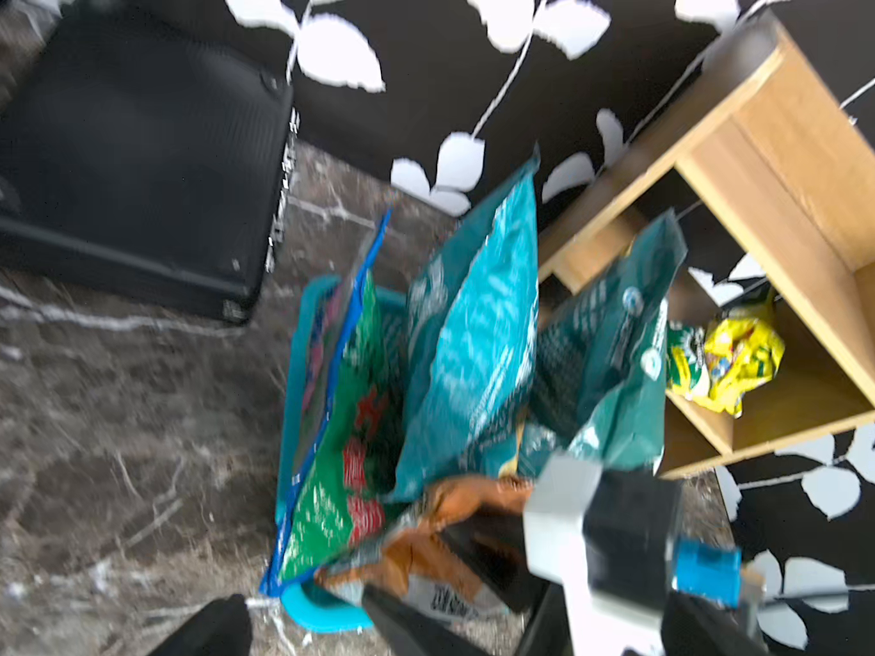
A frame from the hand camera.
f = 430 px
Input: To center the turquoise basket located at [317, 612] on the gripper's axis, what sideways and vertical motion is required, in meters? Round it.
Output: left: 0.09 m, down: 0.16 m
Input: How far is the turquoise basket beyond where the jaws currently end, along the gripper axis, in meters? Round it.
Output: around 0.12 m
